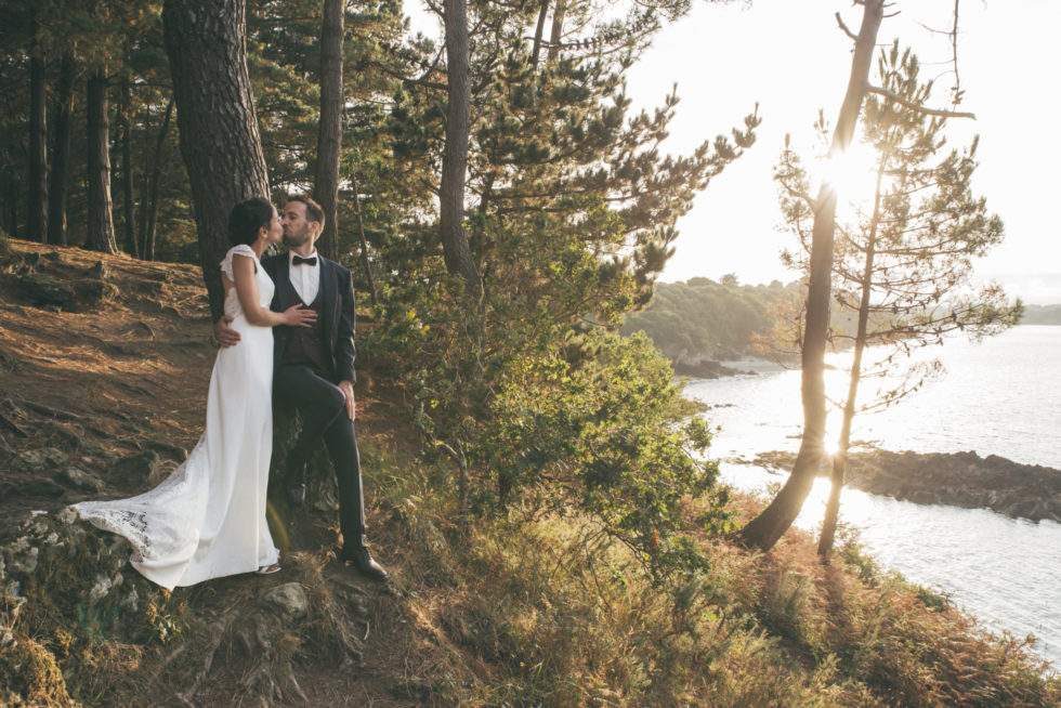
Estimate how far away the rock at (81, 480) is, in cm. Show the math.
Endpoints: (63, 471), (103, 488)
True size ~ 21.7 cm
Size in pixels = sqrt((103 - 63)**2 + (488 - 471)**2) = 43 px
Focal length ~ 580 px
Depth = focal length * true size / size in pixels = 580 * 21.7 / 43 = 292.7 cm
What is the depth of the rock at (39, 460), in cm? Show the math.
Endpoints: (20, 461), (68, 456)
True size ~ 25.2 cm
Size in pixels = sqrt((68 - 20)**2 + (461 - 456)**2) = 48 px
Depth = focal length * true size / size in pixels = 580 * 25.2 / 48 = 304.5 cm
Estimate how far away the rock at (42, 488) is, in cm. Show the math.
Endpoints: (23, 487), (65, 490)
True size ~ 20.0 cm
Size in pixels = sqrt((65 - 23)**2 + (490 - 487)**2) = 42 px
Depth = focal length * true size / size in pixels = 580 * 20.0 / 42 = 276.2 cm
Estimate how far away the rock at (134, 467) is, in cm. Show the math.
Endpoints: (108, 473), (161, 463)
True size ~ 29.3 cm
Size in pixels = sqrt((161 - 108)**2 + (473 - 463)**2) = 54 px
Depth = focal length * true size / size in pixels = 580 * 29.3 / 54 = 314.7 cm
